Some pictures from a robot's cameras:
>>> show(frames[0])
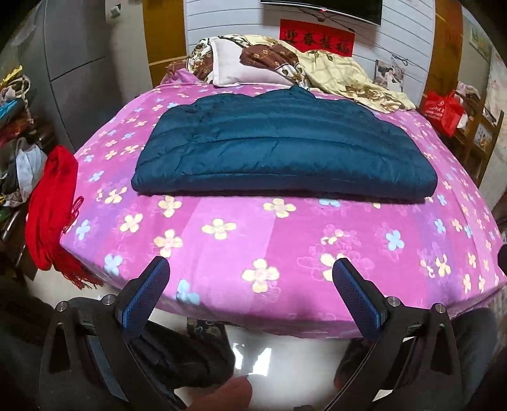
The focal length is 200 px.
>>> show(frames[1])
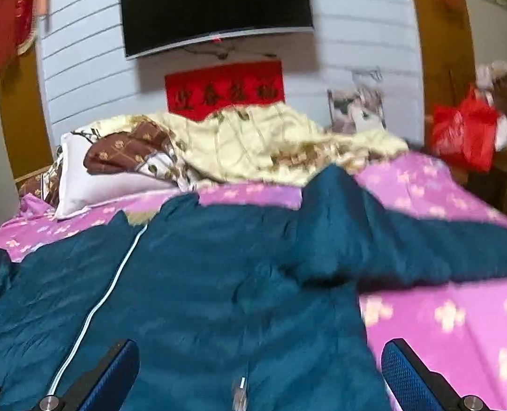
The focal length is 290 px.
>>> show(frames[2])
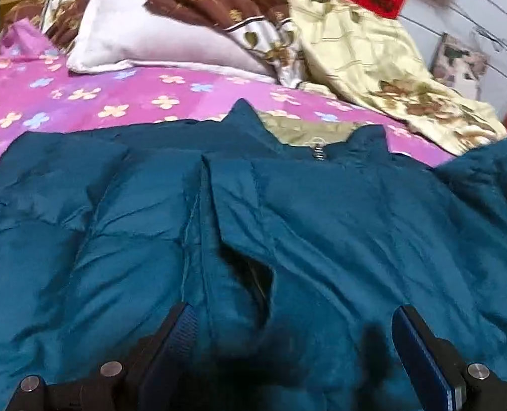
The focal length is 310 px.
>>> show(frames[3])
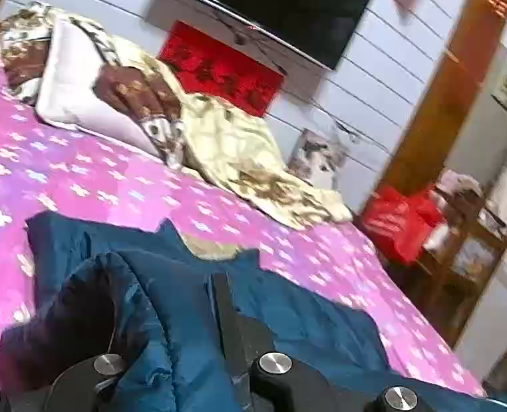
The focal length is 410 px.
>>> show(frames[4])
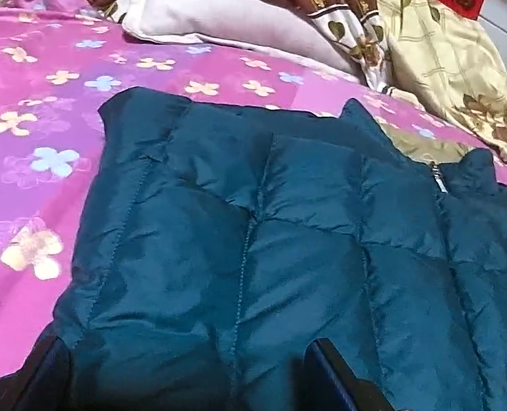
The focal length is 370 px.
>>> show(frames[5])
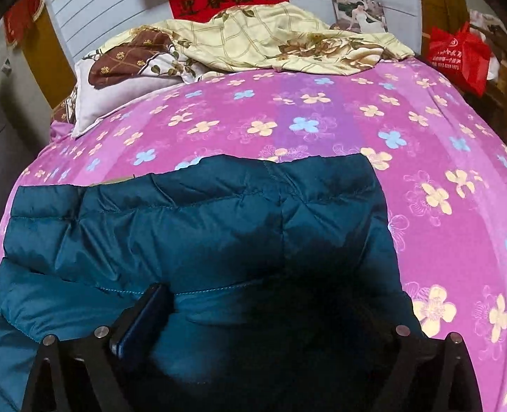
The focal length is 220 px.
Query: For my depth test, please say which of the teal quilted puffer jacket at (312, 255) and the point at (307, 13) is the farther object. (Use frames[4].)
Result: The point at (307, 13).
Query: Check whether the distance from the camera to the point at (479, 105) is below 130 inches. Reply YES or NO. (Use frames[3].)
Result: YES.
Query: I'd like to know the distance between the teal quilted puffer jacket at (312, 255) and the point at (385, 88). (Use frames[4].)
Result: 21.0 inches.
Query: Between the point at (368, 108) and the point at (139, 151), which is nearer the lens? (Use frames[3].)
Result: The point at (139, 151).
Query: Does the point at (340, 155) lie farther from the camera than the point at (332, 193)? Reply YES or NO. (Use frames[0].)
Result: NO.
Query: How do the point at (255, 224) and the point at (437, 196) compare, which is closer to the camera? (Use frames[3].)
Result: The point at (255, 224).
